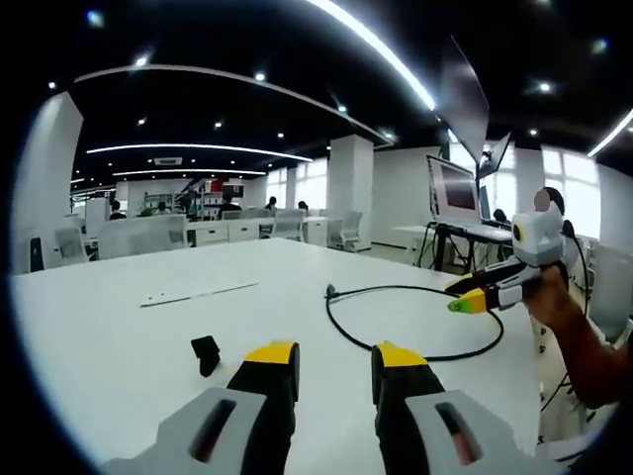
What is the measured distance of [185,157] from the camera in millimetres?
4747

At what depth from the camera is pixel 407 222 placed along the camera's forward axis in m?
4.79

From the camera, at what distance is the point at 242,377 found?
6.5 cm

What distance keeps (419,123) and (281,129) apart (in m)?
2.96

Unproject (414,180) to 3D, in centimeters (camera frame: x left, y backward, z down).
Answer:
(-201.7, -461.2, -153.3)

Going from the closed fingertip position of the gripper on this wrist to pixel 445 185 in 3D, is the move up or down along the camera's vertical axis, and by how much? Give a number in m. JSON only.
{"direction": "up", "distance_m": 0.260}

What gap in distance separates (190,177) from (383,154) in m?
6.00

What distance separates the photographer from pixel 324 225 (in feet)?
10.72

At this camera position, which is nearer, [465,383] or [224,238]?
[465,383]

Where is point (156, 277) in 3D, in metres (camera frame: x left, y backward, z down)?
(0.487, -0.426, 0.093)

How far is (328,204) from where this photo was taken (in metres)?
4.72

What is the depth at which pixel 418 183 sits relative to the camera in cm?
455.4

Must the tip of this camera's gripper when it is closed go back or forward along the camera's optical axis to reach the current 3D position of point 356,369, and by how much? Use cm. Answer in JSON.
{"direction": "forward", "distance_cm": 9.1}

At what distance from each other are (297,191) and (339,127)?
258.9 cm

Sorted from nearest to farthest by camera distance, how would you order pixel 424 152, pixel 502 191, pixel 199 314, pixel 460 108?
pixel 199 314, pixel 460 108, pixel 502 191, pixel 424 152

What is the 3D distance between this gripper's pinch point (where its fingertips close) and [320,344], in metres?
0.17

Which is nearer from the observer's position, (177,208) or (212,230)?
(212,230)

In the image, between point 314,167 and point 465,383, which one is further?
point 314,167

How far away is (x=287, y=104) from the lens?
3.03 m

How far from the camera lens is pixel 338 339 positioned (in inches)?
10.96

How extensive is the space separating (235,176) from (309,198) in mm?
2465

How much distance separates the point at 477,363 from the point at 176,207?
21.620 ft

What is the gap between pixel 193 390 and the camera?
143mm

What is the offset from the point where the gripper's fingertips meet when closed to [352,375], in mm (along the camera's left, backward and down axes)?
(-27, -80, 100)

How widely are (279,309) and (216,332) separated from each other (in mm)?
128

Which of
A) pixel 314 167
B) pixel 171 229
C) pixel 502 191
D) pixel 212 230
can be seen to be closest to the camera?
pixel 171 229

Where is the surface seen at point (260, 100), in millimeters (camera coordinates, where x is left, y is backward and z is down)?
(1205, -2790, -2440)
